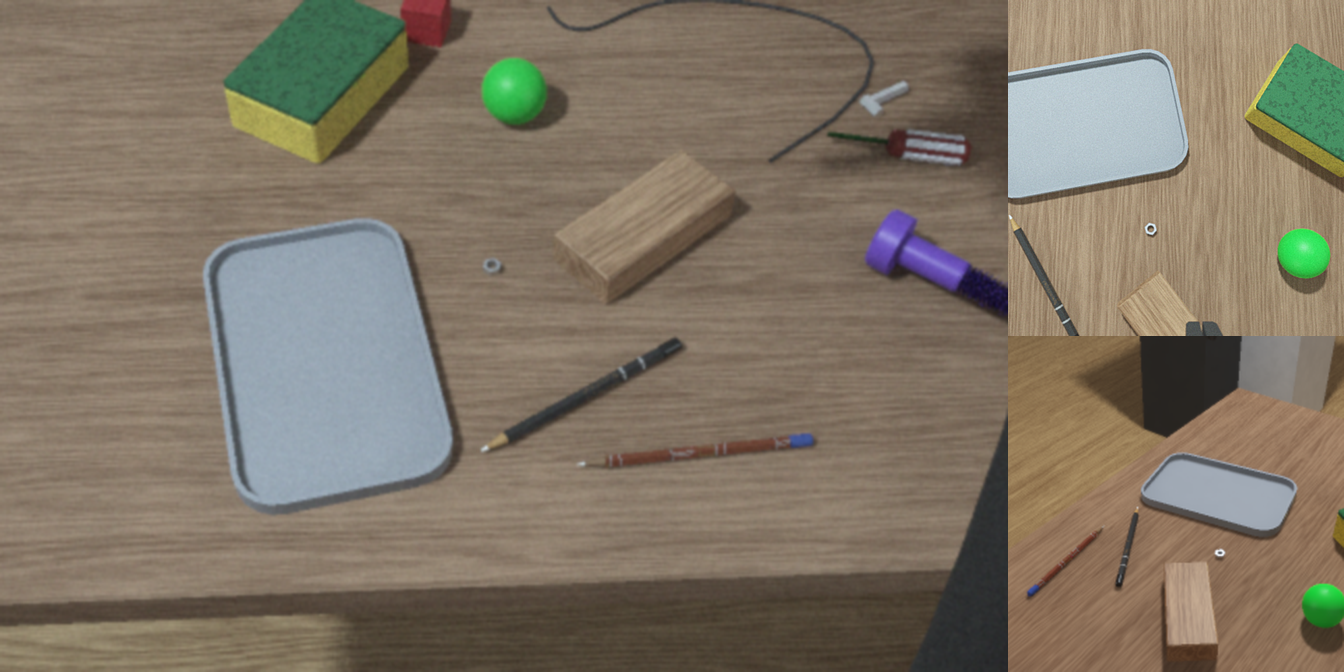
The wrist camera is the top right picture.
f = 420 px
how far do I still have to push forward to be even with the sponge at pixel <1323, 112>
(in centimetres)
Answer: 26.1 centimetres.
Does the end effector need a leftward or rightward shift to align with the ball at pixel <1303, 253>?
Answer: Right.
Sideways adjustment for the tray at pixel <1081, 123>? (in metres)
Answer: Left by 0.066 metres.
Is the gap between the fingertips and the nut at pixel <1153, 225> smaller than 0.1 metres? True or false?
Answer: False.
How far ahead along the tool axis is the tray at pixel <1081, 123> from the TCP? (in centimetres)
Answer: 29.0 centimetres.
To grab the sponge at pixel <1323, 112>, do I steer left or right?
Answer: Right.
